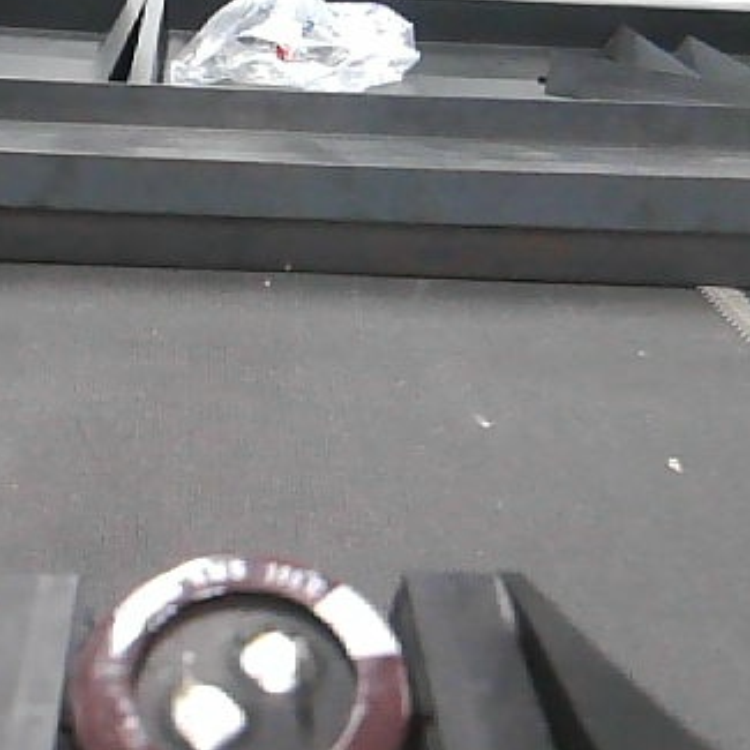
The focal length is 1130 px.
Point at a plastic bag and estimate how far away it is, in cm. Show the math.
Pixel: (273, 38)
Endpoints: (199, 32), (411, 40)
Size in pixels = sqrt((411 - 199)**2 + (40 - 32)**2) = 212 px
Real size ~ 26.5 cm
Distance from the camera = focal length * real size / size in pixels = 1130 * 26.5 / 212 = 141.2 cm
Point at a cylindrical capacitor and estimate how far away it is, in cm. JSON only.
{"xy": [243, 688], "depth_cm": 9.8}
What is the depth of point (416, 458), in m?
0.582
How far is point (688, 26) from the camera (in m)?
1.654
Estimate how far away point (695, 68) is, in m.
1.608
